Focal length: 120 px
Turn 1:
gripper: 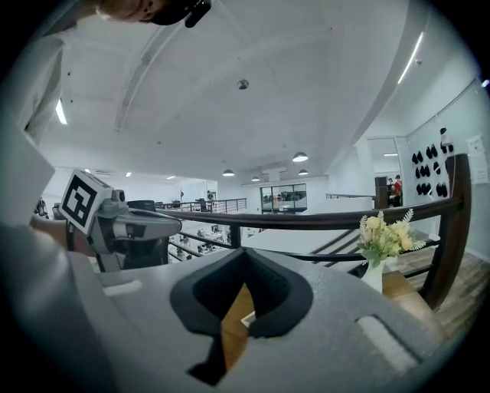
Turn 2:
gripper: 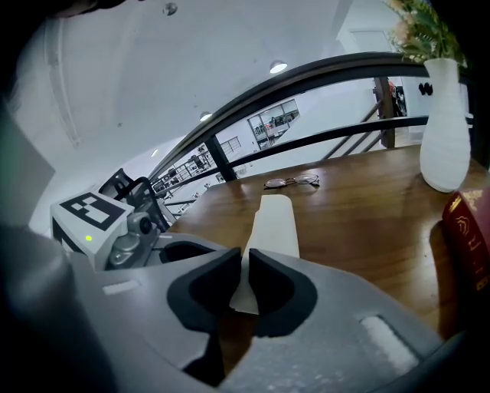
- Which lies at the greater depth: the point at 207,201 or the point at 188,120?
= point at 188,120
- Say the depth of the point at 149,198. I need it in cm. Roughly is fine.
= 68
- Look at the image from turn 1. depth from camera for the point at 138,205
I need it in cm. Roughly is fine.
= 76
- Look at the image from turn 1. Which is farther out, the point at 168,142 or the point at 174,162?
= point at 174,162
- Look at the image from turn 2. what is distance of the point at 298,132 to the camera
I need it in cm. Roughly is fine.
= 163
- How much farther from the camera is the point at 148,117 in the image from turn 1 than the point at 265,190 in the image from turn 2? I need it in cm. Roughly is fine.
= 190
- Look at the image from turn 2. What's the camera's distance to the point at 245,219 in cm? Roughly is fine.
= 24
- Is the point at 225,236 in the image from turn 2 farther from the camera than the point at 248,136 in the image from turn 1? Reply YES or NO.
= NO
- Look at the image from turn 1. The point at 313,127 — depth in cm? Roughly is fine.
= 311
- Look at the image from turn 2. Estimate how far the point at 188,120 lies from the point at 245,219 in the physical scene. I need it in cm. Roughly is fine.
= 540
